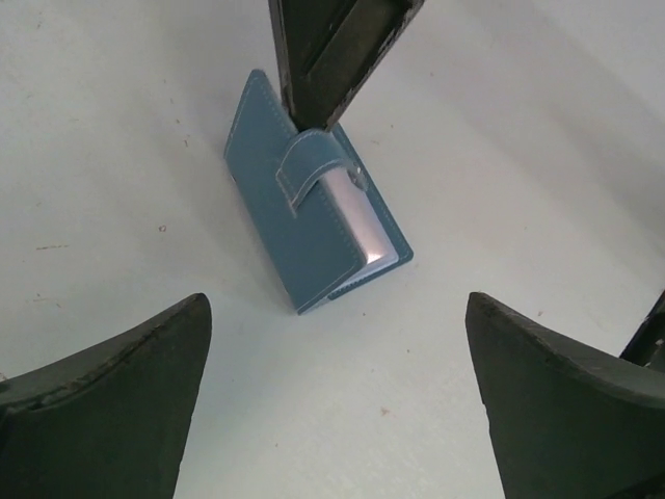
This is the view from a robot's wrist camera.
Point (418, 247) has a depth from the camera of 28 centimetres.
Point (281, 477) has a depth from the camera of 23 centimetres.
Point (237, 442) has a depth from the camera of 23 centimetres.
